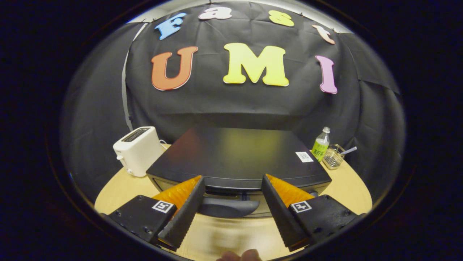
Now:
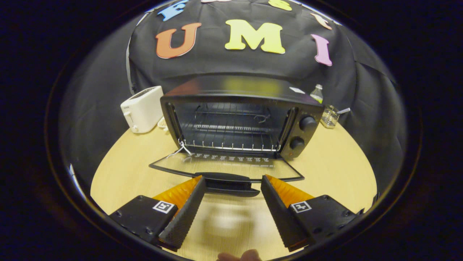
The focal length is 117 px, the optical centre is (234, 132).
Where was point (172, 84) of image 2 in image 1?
[168, 123]
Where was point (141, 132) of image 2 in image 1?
[137, 176]
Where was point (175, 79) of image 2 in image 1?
[172, 118]
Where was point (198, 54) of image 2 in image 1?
[195, 88]
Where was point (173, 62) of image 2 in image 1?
[168, 96]
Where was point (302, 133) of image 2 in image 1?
hidden
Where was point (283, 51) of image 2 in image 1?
[286, 83]
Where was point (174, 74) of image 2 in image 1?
[170, 111]
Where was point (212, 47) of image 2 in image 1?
[209, 80]
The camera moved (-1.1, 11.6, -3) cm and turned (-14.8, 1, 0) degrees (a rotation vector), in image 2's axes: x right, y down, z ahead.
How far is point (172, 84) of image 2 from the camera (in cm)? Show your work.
In image 1: (168, 123)
Lens distortion: too large to triangulate
Estimated depth: about 58.1 cm
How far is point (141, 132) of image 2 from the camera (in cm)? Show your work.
In image 1: (137, 176)
Lens distortion: too large to triangulate
Estimated depth: about 37.0 cm
